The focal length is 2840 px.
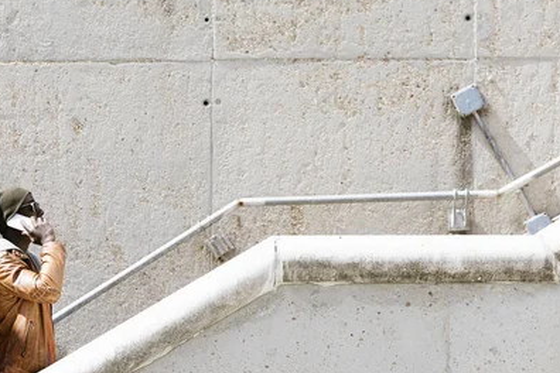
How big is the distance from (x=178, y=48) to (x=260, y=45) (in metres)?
0.45

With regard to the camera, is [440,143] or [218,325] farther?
[440,143]

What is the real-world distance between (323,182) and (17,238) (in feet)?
8.74

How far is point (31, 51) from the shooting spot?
15458 millimetres

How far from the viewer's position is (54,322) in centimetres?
1511

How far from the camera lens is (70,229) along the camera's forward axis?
50.5 feet

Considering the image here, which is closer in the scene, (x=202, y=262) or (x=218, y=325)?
(x=218, y=325)

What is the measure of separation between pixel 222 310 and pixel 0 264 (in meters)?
1.62

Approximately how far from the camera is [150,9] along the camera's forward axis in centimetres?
1546

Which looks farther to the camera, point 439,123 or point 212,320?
point 439,123

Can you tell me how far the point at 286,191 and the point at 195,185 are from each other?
19.3 inches

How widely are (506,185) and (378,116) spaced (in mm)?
889

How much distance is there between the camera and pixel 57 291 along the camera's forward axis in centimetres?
1261

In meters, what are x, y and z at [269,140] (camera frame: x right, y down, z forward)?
(-0.06, -0.25, 15.41)

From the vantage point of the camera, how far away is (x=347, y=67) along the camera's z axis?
15.4 m

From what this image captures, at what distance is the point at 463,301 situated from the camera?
11755mm

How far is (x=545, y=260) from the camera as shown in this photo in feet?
38.0

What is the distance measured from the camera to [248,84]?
1542 cm

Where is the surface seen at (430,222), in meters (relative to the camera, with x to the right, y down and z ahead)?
(0.82, 0.20, 15.43)

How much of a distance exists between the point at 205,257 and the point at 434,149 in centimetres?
138

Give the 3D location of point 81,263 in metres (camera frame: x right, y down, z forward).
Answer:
(-1.08, 0.42, 15.38)
